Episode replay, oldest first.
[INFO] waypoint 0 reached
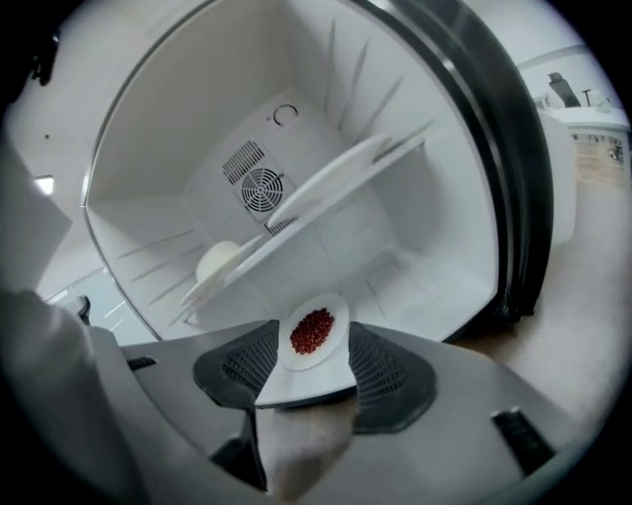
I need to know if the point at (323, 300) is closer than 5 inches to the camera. no
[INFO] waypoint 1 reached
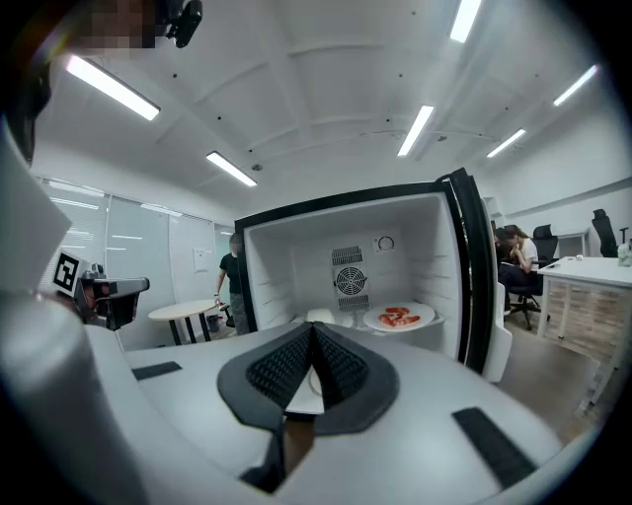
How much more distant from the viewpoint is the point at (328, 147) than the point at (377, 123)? 25.2 inches
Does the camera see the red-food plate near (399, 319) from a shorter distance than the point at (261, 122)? yes
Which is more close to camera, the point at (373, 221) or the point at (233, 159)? the point at (373, 221)
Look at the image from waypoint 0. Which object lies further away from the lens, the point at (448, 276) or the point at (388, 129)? the point at (448, 276)
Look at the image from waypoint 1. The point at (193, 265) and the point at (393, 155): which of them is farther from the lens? the point at (393, 155)
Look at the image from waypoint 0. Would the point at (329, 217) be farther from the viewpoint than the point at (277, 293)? no
